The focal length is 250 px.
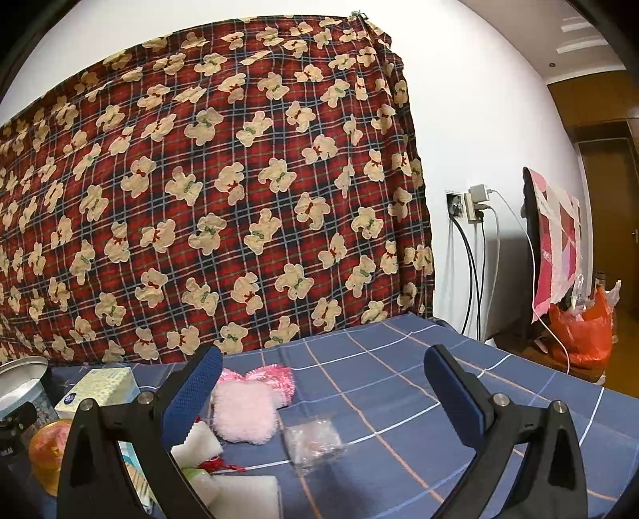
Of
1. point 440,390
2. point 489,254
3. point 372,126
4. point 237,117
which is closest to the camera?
point 440,390

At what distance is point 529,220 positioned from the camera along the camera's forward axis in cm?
53.5

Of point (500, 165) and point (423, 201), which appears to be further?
point (500, 165)

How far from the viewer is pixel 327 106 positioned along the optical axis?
451mm

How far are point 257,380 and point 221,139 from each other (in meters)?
0.42

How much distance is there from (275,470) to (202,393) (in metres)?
0.16

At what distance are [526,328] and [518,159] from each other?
72.9cm

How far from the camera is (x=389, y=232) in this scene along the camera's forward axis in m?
0.54

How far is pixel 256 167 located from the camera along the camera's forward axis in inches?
16.76

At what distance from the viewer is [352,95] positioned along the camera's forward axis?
0.45 m

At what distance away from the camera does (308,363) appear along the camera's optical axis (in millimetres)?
393

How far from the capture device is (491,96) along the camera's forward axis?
672 mm

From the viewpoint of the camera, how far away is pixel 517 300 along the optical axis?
0.75m

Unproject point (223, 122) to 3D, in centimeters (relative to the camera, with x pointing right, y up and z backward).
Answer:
(-19.1, 29.4, -37.9)

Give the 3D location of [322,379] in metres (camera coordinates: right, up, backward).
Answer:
(0.000, -0.154, -0.343)

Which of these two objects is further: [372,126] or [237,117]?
[372,126]

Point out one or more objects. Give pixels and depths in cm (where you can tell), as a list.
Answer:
- clear bag (314, 443)
- pink plush (243, 415): 21.0 cm

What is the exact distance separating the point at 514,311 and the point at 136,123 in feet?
4.25
